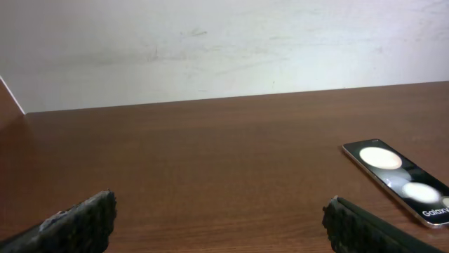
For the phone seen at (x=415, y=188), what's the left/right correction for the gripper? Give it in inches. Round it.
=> Probably 10 in right.
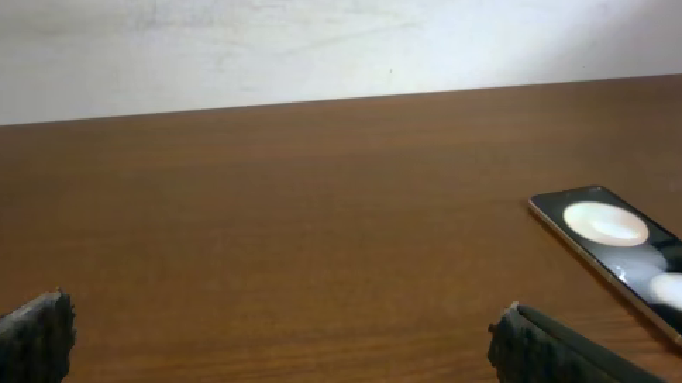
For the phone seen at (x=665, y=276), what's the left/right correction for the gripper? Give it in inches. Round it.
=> Probably 10 in right.
